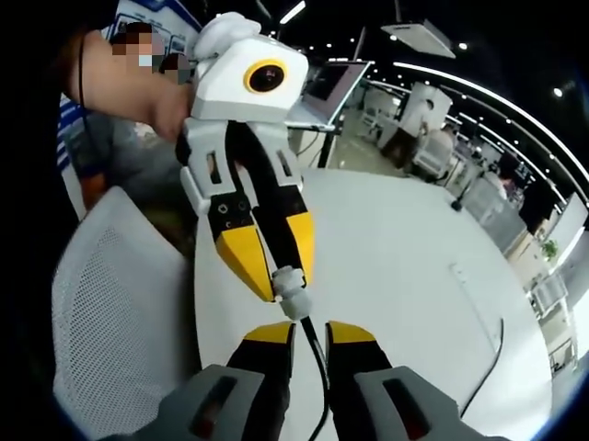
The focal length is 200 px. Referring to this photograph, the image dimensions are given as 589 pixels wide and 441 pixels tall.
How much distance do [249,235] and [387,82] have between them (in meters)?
5.711

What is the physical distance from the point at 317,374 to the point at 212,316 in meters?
0.160

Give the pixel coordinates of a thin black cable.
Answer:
(315,353)

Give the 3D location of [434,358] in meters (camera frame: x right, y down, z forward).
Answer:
(0.233, 0.230, 0.223)

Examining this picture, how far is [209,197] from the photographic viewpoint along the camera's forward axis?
0.103 meters

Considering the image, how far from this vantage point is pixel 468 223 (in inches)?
26.13

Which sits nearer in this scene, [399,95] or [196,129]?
[196,129]

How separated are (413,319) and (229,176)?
1.174ft

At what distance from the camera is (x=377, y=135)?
3703 mm

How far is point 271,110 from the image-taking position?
0.420 ft

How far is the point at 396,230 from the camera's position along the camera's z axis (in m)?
0.465

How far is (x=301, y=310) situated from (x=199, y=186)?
9.6 centimetres

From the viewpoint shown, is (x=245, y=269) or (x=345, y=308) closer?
(x=245, y=269)

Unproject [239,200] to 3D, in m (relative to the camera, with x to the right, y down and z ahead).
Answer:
(-0.037, -0.016, 0.110)

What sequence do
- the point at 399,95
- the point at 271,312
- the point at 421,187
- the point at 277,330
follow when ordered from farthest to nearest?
the point at 399,95
the point at 421,187
the point at 271,312
the point at 277,330

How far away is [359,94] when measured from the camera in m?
4.125

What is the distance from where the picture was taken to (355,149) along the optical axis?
325.3 centimetres

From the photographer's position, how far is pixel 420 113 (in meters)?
2.407
